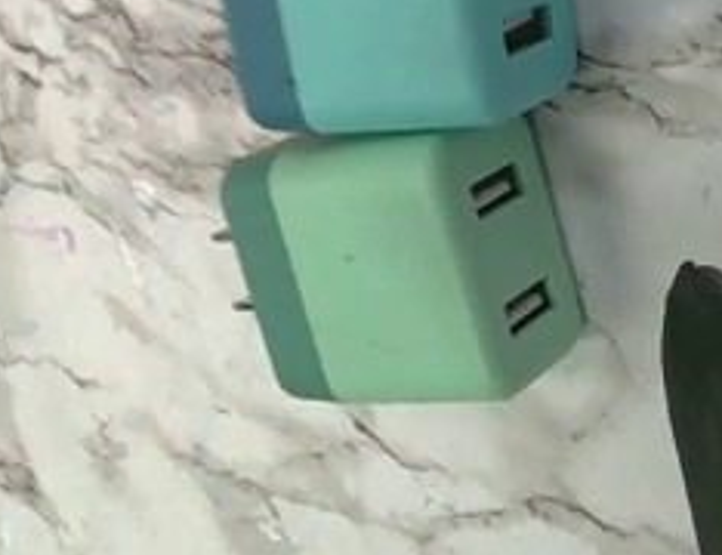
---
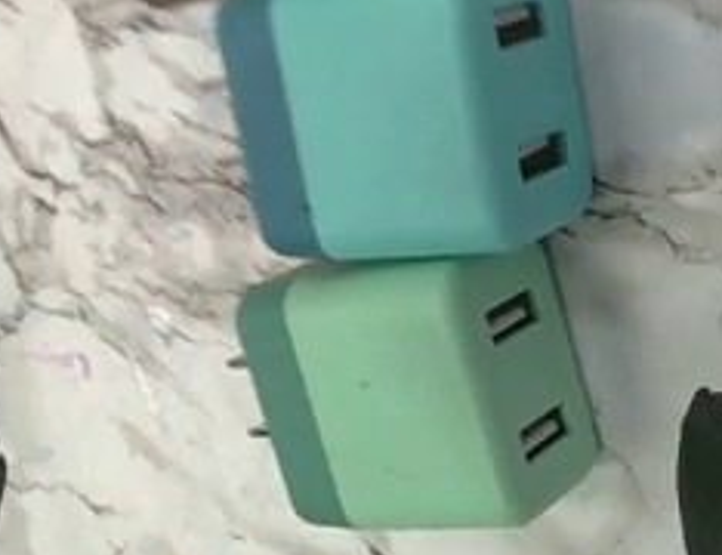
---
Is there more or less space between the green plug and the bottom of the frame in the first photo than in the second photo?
more
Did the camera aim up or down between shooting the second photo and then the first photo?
down
